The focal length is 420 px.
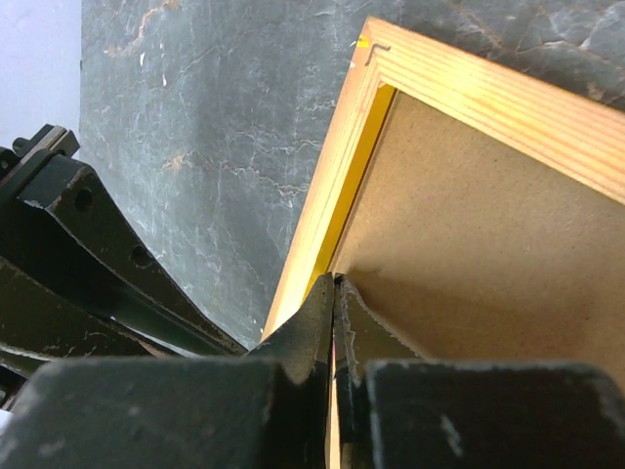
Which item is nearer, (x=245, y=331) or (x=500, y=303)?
(x=500, y=303)

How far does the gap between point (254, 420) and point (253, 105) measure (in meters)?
0.20

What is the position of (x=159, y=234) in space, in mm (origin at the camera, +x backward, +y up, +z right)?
(-325, 0, -114)

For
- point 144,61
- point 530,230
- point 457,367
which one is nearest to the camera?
point 457,367

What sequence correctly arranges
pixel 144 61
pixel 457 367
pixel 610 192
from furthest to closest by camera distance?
pixel 144 61
pixel 610 192
pixel 457 367

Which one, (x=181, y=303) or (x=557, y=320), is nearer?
(x=557, y=320)

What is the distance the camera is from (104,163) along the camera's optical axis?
0.42 metres

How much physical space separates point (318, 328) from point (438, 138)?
0.216 feet

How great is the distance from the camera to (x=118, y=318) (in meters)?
0.18

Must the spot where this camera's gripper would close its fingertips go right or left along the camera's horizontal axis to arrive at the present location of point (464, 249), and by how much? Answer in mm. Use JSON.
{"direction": "right", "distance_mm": 36}

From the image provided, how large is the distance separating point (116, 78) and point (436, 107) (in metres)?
0.34

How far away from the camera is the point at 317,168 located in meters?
0.15

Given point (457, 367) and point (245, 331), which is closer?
point (457, 367)

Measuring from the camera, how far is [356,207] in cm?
14.6

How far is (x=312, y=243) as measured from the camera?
6.02 inches

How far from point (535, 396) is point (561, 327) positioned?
0.275 ft

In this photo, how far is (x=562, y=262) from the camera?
0.10 m

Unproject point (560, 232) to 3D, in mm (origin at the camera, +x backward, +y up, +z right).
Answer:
(-99, 1, 60)

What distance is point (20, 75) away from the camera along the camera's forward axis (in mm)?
501

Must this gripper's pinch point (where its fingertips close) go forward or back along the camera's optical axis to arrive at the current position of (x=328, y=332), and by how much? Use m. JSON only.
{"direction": "back", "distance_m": 0.056}

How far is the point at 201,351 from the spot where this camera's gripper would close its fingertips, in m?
0.07

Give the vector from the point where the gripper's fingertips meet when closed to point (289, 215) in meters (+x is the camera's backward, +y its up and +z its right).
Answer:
(-0.045, 0.026, -0.018)

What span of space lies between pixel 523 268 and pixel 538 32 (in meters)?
0.06

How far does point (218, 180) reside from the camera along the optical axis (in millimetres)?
245

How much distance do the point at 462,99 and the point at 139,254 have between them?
126mm

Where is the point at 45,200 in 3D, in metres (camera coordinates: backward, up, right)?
(-0.132, 0.010, -0.081)

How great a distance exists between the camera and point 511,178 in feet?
0.35
